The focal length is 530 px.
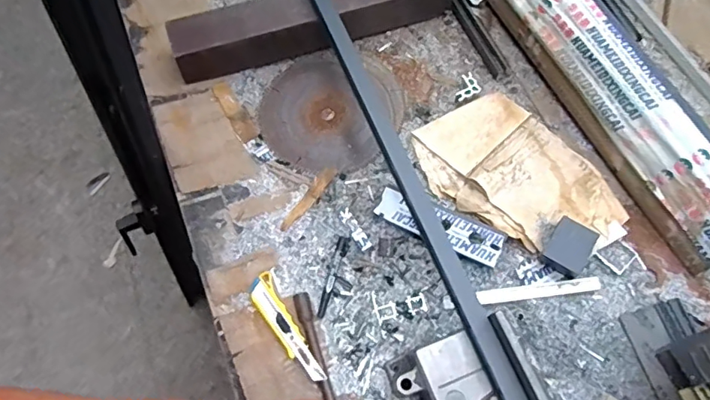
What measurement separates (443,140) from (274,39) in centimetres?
35.0

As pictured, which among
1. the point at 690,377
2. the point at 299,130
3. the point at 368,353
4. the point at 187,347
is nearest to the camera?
the point at 690,377

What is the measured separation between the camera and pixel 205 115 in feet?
3.10

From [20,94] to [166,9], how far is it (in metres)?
1.08

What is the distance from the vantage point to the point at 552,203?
0.86 meters

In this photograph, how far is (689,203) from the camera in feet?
2.61

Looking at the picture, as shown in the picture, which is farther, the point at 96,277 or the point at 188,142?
the point at 96,277

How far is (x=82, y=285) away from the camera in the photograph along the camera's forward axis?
1.55 metres

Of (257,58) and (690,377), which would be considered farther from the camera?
(257,58)

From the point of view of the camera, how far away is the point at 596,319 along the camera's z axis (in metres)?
0.79

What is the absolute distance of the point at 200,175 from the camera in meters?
0.89

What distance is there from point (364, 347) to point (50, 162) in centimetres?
131.6

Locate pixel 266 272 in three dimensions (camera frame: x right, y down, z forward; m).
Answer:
(-0.137, 0.112, 0.830)

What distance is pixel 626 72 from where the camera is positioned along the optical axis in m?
0.86

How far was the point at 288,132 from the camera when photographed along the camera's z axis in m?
0.95

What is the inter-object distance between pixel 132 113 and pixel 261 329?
360mm

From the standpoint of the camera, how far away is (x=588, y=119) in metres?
0.90

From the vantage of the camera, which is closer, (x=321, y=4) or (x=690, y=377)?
(x=690, y=377)

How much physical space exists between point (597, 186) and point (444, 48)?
38.3 cm

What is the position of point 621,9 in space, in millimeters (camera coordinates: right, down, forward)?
(521, -372, 1038)

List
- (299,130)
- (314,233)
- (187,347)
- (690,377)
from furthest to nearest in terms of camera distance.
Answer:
(187,347)
(299,130)
(314,233)
(690,377)

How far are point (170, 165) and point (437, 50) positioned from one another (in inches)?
21.15

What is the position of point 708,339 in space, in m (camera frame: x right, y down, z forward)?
(0.395, 0.156, 0.593)
